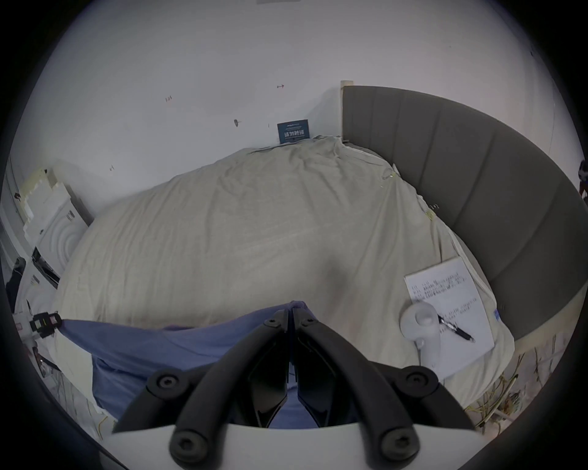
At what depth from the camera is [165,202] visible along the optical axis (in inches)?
24.60

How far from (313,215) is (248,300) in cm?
24.7

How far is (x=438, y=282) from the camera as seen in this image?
24.9 cm

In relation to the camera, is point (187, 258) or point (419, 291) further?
point (187, 258)

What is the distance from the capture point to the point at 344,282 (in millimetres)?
298

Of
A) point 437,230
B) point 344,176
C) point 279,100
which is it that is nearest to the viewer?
point 437,230

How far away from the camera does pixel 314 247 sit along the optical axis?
1.178ft

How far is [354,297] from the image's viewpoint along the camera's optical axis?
27.6cm

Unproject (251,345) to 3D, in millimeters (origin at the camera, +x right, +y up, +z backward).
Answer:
(-19, -48, -65)

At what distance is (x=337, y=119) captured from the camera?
34.37 inches

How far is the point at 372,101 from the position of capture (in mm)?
480

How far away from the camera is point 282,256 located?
1.166 ft

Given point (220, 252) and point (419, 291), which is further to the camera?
point (220, 252)

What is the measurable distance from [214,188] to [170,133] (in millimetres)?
597

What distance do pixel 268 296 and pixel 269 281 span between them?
3.1 cm

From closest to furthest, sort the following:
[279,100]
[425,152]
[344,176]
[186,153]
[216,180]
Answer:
[425,152] < [344,176] < [216,180] < [279,100] < [186,153]

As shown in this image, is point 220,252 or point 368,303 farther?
point 220,252

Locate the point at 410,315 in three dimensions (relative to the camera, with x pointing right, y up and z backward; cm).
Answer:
(18.4, -12.7, -21.7)

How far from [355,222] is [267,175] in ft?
1.239

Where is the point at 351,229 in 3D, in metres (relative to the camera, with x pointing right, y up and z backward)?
(0.127, 0.012, -0.371)

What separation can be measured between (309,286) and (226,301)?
16.3cm

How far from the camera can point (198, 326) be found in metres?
0.273

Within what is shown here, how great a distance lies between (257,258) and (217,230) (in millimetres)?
161
